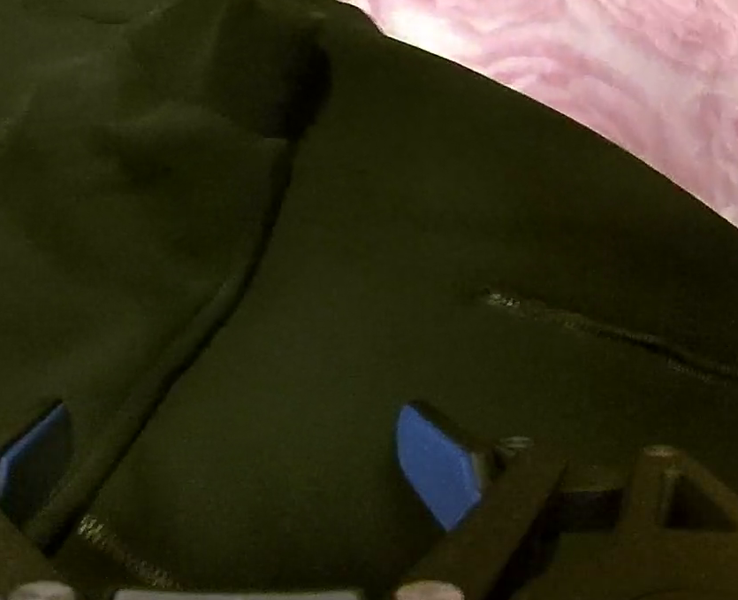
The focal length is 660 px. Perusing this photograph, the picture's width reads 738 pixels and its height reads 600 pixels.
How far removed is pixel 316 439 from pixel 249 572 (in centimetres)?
5.0

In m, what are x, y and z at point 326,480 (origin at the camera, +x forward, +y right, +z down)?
(0.209, -0.013, 0.059)

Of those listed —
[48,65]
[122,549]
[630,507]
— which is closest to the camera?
[630,507]

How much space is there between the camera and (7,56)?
0.261 m

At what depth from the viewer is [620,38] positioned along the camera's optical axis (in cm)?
33.9

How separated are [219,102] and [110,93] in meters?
0.047

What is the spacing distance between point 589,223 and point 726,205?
0.132m

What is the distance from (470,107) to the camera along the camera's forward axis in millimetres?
250

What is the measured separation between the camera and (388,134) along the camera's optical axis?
0.821ft

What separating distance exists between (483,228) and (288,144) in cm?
8.1

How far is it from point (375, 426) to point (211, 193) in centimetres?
10.5

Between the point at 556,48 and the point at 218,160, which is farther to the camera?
the point at 556,48

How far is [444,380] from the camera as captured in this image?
22.3cm

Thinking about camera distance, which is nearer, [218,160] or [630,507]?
[630,507]

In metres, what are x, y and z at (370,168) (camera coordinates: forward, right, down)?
(0.247, 0.001, -0.050)

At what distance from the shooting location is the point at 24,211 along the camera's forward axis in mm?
232

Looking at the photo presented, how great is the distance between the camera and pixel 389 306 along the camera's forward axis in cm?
23.2

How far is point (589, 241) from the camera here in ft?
0.786

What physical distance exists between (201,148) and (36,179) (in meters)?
0.070

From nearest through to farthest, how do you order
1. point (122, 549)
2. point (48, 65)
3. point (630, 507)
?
point (630, 507), point (122, 549), point (48, 65)

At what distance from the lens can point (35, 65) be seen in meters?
0.260

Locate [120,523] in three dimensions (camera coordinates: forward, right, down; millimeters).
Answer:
(202, -81, 78)

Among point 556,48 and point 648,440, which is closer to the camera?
point 648,440
